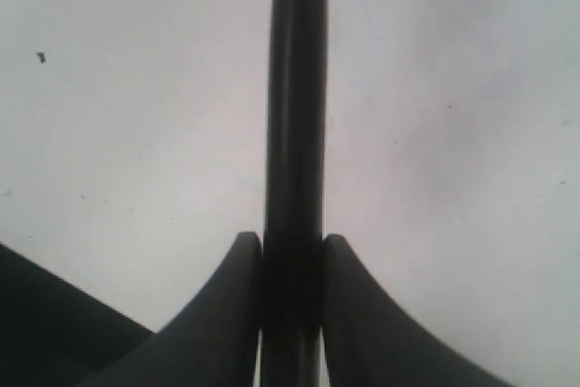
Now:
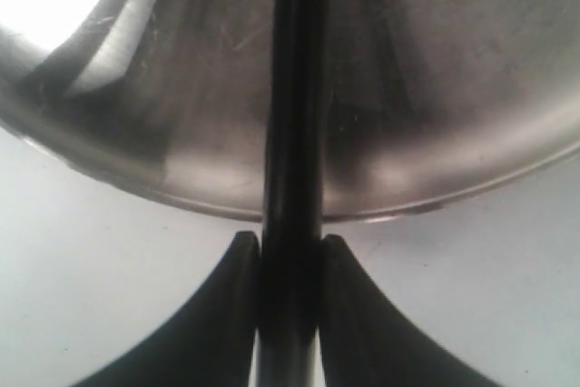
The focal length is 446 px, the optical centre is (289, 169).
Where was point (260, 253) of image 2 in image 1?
on the gripper
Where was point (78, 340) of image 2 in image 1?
out of view
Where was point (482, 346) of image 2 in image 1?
[396, 57]
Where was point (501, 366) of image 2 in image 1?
[406, 86]
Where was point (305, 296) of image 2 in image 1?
moved
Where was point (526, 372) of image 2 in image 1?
[425, 97]
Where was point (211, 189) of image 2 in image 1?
out of view
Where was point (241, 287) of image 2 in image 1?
on the gripper
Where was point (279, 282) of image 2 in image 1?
on the gripper
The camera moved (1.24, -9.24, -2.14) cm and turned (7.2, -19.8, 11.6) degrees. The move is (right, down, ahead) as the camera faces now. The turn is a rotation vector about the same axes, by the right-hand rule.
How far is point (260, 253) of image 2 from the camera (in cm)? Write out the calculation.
Match in image 1: it moves with the camera, so can't triangulate
Depth ≈ 10.8 cm
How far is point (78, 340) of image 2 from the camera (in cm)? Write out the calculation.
Match in image 1: out of view, so can't triangulate
Depth ≈ 17.9 cm
